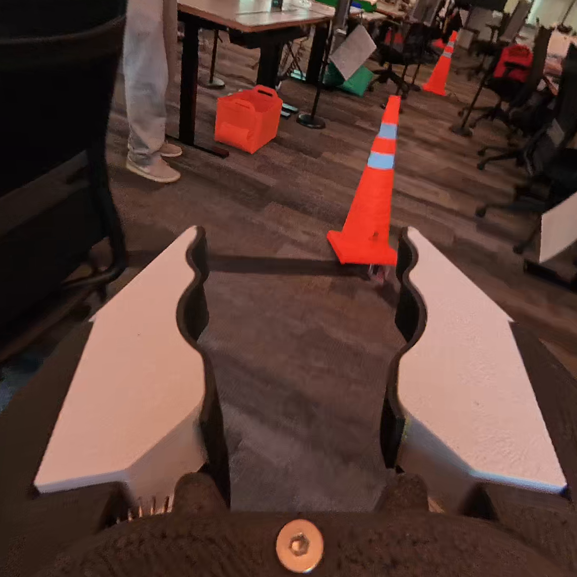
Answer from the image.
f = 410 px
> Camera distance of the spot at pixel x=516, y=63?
about 3.80 meters
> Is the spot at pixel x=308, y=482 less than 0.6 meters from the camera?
no
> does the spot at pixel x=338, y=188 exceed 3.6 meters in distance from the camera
no
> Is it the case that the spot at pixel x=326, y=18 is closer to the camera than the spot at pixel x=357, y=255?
no
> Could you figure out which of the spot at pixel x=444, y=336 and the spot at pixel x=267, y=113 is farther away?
the spot at pixel x=267, y=113
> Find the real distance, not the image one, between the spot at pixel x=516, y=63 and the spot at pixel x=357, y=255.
about 3.49 meters
